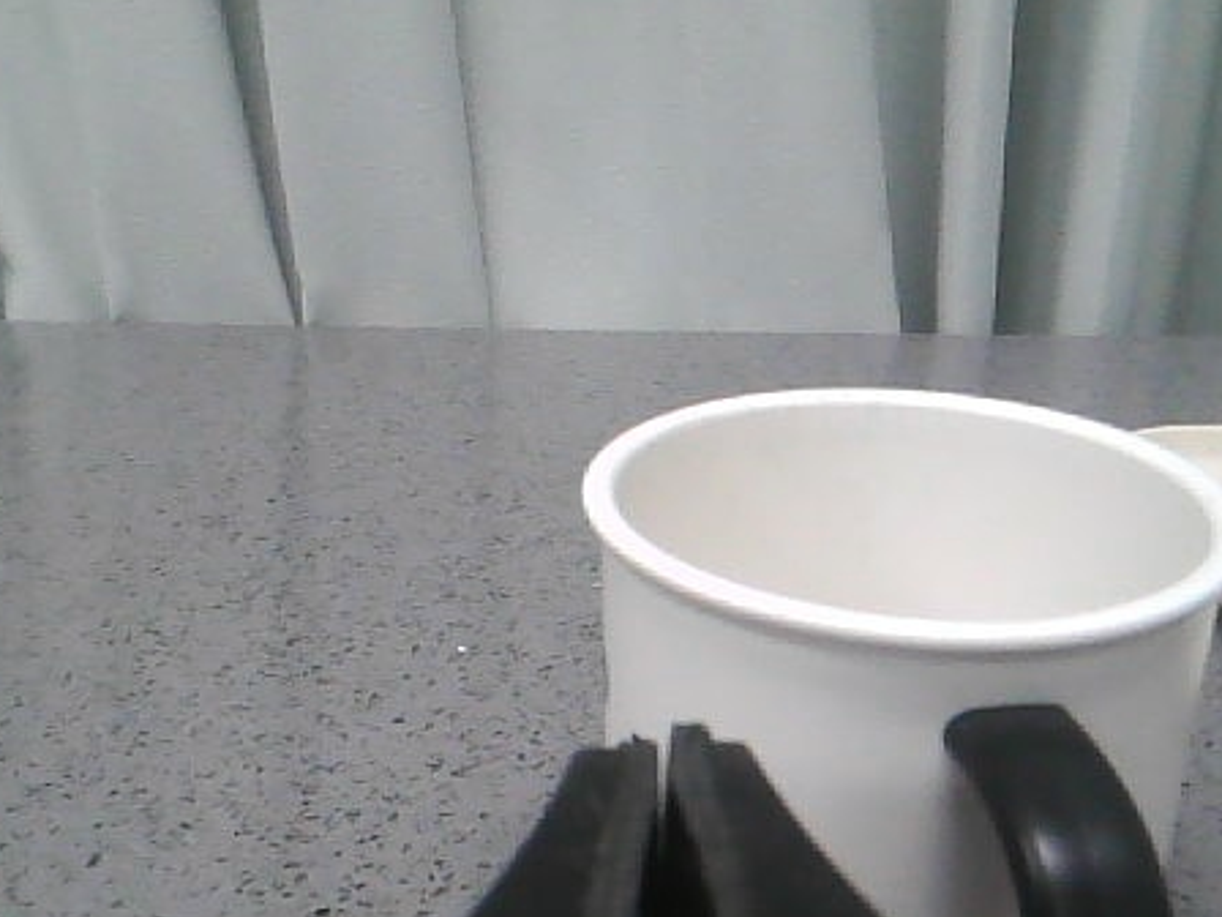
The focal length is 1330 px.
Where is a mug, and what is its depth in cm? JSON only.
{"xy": [849, 574], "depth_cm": 24.2}
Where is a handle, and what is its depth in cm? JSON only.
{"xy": [1089, 888], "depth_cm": 13.5}
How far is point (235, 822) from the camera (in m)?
0.260
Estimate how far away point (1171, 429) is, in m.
0.443
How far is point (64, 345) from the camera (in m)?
0.582
